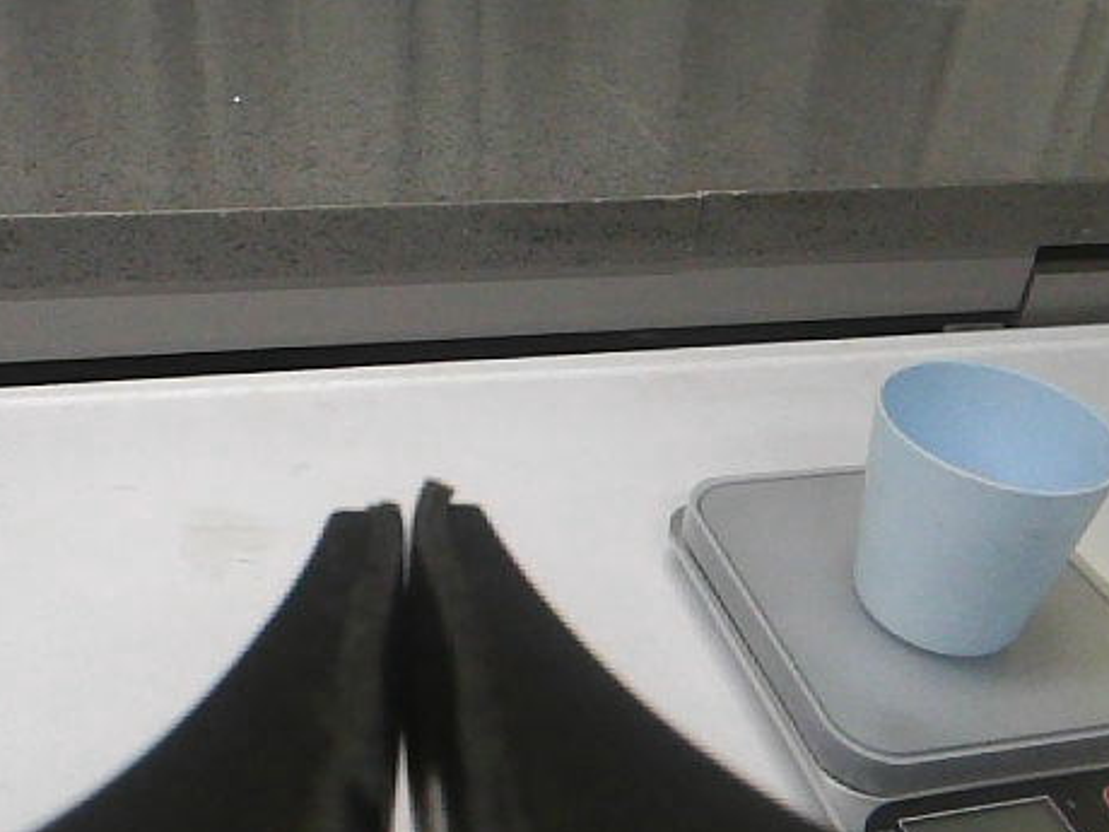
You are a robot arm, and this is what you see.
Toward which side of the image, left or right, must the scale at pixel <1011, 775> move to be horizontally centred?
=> Left
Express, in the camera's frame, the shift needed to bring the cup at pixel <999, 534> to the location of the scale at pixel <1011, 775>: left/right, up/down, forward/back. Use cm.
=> Right 0.9 centimetres, down 8.1 centimetres and forward 0.9 centimetres
